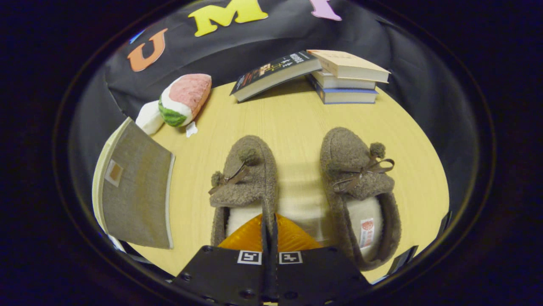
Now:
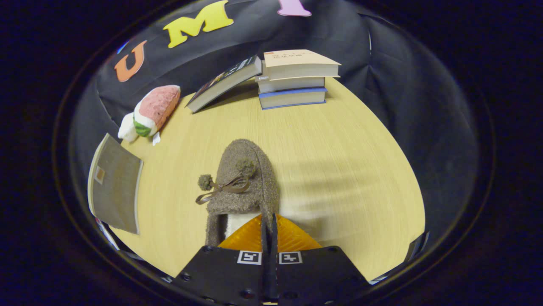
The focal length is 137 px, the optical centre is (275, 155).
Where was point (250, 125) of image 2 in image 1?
[322, 118]
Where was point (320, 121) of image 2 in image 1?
[378, 119]
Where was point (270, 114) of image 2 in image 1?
[336, 109]
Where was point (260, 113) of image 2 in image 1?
[326, 107]
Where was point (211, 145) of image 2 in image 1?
[285, 136]
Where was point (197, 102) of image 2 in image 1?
[245, 91]
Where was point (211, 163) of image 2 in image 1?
[294, 155]
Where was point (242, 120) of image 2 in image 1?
[310, 112]
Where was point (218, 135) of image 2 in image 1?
[290, 126]
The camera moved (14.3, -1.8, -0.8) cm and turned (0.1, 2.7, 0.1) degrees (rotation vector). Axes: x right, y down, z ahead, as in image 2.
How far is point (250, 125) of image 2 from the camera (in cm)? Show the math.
Same point in image 1: (322, 118)
Lens distortion: too large to triangulate
Depth ≈ 28.5 cm
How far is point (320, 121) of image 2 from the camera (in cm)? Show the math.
Same point in image 1: (378, 119)
Lens distortion: too large to triangulate
Depth ≈ 26.9 cm
